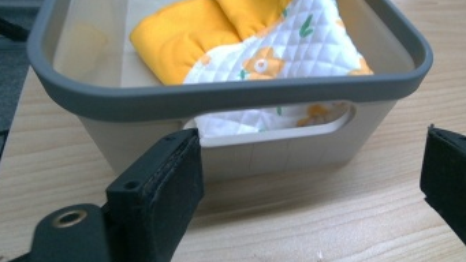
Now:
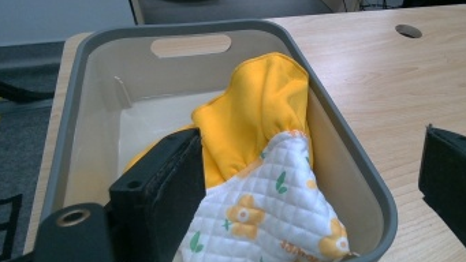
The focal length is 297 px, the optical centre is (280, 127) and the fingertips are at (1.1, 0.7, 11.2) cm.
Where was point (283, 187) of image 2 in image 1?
[308, 29]
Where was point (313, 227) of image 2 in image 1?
[341, 61]
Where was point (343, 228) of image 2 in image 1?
[370, 69]
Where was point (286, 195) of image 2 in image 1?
[311, 36]
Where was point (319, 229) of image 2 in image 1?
[347, 63]
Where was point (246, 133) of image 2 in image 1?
out of view
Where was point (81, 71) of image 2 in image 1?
out of view
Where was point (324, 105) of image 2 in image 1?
out of view
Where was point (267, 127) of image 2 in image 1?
out of view
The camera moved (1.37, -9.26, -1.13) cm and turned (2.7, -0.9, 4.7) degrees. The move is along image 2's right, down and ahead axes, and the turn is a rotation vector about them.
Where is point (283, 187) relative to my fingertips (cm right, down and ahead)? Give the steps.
In image 1: (308, 29)
Lens distortion: small
Without the rotation = (308, 29) rotated by (-2.7, 0.9, -4.7) degrees = (305, 42)
Disparity in y = 42 - 187 = -145 px
Pixels from centre = 42 - 127 = -85 px
Depth = (focal length * move down - pixels from centre * move ahead) / disparity = (297 * (-9.26) - (-85) * (-1.13)) / (-145) = (-2750.22 - 96.05) / (-145) = -2846.27 / (-145) = 19.6 cm
Right of the camera = (x - centre x) * depth / focal length = (283 - 280) * 19.6 / 297 = 0.2 cm
Down from the camera = (y - centre y) * depth / focal length = (187 - 127) * 19.6 / 297 = 4.0 cm
Offset = (right, down, depth) - fingertips = (0.2, 4.0, 19.6) - (1.1, 0.7, 11.2) = (-0.9, 3.3, 8.4) cm
Between the fingers? no
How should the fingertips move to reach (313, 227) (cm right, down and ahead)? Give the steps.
In image 1: (341, 61)
Lens distortion: small
Without the rotation = (341, 61) rotated by (-2.7, 0.9, -4.7) degrees = (340, 70)
Disparity in y = 70 - 227 = -157 px
Pixels from centre = 70 - 127 = -57 px
Depth = (focal length * move down - pixels from centre * move ahead) / disparity = (297 * (-9.26) - (-57) * (-1.13)) / (-157) = (-2750.22 - 64.41) / (-157) = -2814.63 / (-157) = 17.9 cm
Right of the camera = (x - centre x) * depth / focal length = (313 - 280) * 17.9 / 297 = 2.0 cm
Down from the camera = (y - centre y) * depth / focal length = (227 - 127) * 17.9 / 297 = 6.0 cm
Offset = (right, down, depth) - fingertips = (2.0, 6.0, 17.9) - (1.1, 0.7, 11.2) = (0.9, 5.3, 6.7) cm
Between the fingers? no
